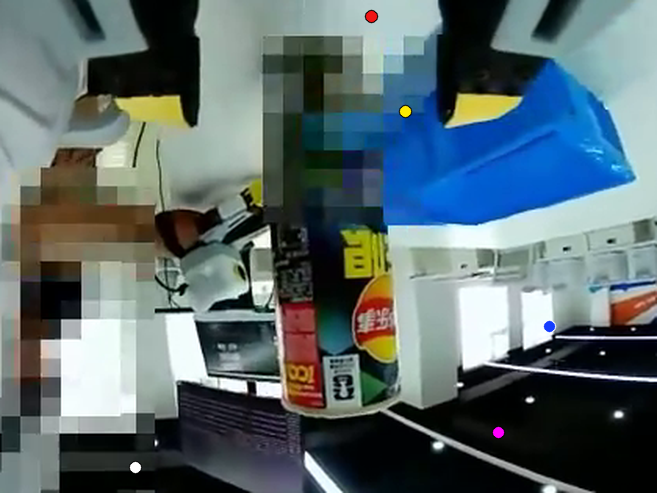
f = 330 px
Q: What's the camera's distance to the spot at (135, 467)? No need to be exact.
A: roughly 2.7m
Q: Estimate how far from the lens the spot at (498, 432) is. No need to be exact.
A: roughly 3.3m
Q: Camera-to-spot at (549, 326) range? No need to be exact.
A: roughly 5.4m
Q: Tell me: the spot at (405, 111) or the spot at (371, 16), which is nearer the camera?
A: the spot at (371, 16)
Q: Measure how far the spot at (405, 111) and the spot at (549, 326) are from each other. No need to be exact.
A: roughly 6.9m
